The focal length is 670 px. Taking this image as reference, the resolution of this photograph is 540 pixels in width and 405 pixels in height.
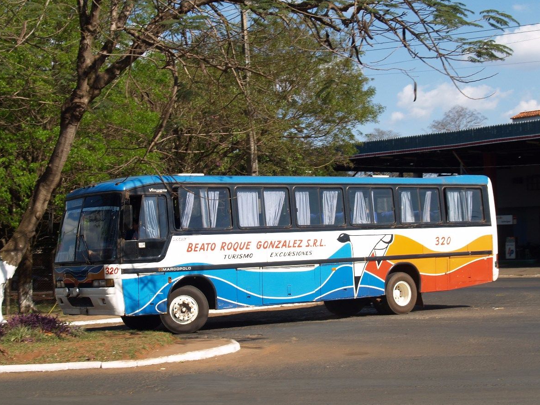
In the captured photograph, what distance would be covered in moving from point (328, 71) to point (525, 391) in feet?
65.6

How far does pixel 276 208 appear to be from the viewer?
14774 millimetres

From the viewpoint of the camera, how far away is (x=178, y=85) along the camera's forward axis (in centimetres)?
1092

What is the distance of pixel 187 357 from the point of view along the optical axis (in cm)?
1003

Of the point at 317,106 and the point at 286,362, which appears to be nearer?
the point at 286,362

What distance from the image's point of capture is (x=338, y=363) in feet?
31.2

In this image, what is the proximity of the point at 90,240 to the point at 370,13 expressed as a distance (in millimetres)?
6763

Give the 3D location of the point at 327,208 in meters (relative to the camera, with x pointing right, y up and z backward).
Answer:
(1.32, -0.14, -15.42)

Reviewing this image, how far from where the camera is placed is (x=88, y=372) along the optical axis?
9.18 meters

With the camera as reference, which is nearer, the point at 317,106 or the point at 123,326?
the point at 123,326

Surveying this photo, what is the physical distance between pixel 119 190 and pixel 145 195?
0.51m

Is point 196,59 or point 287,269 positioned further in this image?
point 287,269

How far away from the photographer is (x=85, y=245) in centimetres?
1301

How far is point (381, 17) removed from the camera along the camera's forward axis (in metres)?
10.2

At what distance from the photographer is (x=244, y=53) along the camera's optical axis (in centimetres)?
1218

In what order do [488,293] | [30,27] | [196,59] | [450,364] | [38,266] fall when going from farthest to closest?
[38,266], [488,293], [30,27], [196,59], [450,364]

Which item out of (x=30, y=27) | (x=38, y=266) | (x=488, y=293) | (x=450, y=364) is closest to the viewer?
(x=450, y=364)

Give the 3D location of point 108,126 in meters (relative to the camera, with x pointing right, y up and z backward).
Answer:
(-4.30, 2.01, -17.85)

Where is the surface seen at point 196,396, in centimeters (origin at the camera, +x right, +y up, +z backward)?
(-82, -218, -755)

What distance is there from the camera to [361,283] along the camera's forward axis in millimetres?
15535

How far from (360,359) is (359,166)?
3392cm

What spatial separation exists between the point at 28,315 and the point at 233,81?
6.51 metres

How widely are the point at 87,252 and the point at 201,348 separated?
360 cm
